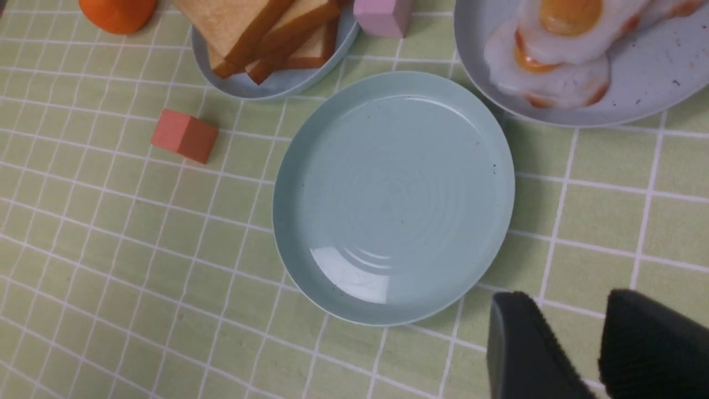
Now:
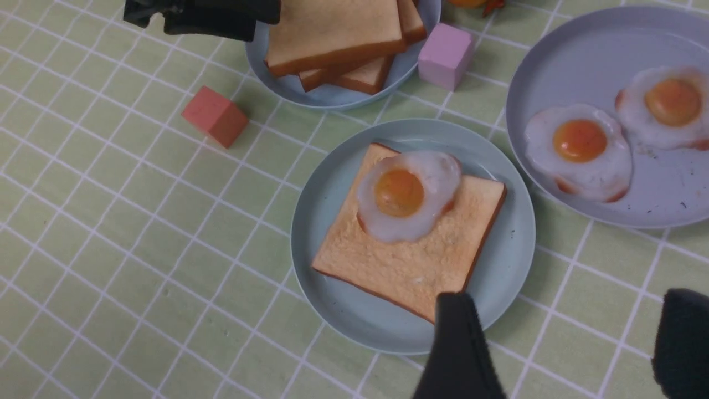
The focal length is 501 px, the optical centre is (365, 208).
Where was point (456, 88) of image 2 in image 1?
[406, 34]
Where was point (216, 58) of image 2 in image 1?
[177, 79]
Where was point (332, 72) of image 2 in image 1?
[277, 57]
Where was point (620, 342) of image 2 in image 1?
[637, 254]
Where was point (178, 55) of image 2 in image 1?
[144, 87]
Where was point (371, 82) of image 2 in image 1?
[317, 54]
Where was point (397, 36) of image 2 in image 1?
[324, 1]
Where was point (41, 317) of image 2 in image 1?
[84, 368]
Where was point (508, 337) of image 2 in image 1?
[514, 278]
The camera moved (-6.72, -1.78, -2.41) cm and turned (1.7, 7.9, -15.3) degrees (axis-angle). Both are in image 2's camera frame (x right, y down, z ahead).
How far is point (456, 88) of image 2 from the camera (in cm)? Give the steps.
Match in image 1: (406, 34)
Lens distortion: small
With the camera's turn undone = (406, 34) rotated by (-1.7, -7.9, 15.3) degrees = (379, 59)
Parallax in x = 379 − 456 = -77 px
Pixels from centre = 379 − 365 = 14 px
Depth = (focal length × move right − pixels from centre × move ahead) ÷ parallax = (501 × (-6.72) − 14 × (-2.41)) ÷ (-77) = (-3366.72 − (-33.74)) ÷ (-77) = -3332.98 ÷ (-77) = 43.3 cm
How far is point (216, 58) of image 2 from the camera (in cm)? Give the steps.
Match in image 1: (177, 79)
Lens distortion: small
With the camera's turn undone = (177, 79) rotated by (-1.7, -7.9, 15.3) degrees = (138, 31)
Parallax in x = 138 − 216 = -78 px
Pixels from centre = 138 − 365 = -227 px
Depth = (focal length × move right − pixels from centre × move ahead) ÷ parallax = (501 × (-6.72) − (-227) × (-2.41)) ÷ (-78) = (-3366.72 − 547.07) ÷ (-78) = -3913.79 ÷ (-78) = 50.2 cm
